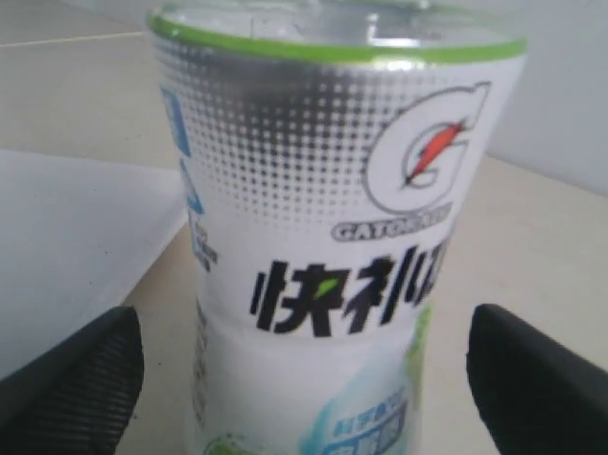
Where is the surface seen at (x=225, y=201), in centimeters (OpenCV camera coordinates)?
(-1.4, -0.5, 8.4)

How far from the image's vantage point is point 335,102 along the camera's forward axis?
0.230ft

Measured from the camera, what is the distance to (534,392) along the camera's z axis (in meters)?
0.09

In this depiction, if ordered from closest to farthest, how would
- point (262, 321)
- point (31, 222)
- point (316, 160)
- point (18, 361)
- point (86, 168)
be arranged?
point (316, 160), point (262, 321), point (18, 361), point (31, 222), point (86, 168)

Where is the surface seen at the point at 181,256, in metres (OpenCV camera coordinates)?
(-0.068, 0.016, 0.264)

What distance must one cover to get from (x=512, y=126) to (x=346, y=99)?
380 millimetres

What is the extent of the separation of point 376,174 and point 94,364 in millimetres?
62

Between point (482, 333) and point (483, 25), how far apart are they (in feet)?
1.17

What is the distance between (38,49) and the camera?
703 mm

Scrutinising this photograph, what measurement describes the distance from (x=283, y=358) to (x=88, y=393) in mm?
37

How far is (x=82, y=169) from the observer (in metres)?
0.35

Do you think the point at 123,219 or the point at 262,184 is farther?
the point at 123,219

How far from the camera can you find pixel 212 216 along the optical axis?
0.09 meters

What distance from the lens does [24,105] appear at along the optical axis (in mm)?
478

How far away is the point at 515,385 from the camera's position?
91 mm

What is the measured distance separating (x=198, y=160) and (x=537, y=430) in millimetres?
75

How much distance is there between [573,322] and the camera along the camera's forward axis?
0.24 metres

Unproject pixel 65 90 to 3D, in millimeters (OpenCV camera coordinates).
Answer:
(-269, -155, 531)

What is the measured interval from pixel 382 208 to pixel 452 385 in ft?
0.47

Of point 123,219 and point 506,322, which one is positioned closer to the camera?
point 506,322

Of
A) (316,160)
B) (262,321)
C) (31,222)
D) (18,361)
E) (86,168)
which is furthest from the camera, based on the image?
(86,168)

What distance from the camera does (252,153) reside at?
0.08 m

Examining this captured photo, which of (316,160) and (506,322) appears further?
(506,322)
